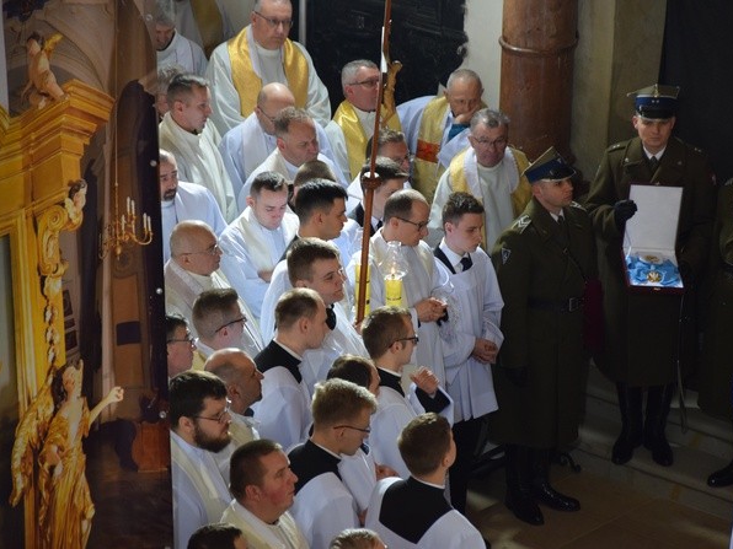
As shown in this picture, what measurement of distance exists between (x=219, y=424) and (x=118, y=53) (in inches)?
115

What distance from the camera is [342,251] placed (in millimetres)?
11783

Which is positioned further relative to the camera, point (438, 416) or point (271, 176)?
point (271, 176)

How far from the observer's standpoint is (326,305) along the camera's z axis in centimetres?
959

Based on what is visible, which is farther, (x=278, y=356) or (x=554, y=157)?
(x=554, y=157)

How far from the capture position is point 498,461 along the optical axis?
510 inches

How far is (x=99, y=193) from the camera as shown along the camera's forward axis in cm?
480

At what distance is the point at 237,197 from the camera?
13475 mm

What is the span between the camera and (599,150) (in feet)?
47.6

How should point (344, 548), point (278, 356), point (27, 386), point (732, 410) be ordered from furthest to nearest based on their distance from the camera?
1. point (732, 410)
2. point (278, 356)
3. point (344, 548)
4. point (27, 386)

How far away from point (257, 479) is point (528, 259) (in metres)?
4.95

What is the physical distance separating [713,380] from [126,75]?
8356mm

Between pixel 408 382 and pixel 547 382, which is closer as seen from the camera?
pixel 408 382

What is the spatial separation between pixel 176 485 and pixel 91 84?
2.89 m

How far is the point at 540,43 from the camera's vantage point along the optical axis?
45.9 feet

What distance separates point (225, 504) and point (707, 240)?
571cm

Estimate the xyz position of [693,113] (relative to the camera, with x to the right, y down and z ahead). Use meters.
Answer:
(2.12, -1.05, 14.12)

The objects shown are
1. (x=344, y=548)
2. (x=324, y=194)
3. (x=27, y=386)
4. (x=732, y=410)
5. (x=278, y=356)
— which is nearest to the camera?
(x=27, y=386)

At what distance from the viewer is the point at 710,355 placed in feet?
41.5

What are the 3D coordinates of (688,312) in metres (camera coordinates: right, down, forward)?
(1.93, 0.23, 13.03)

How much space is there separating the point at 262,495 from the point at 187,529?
0.55m

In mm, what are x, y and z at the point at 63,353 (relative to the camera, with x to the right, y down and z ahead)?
(-675, 175, 4857)

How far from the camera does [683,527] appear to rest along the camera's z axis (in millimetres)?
12073
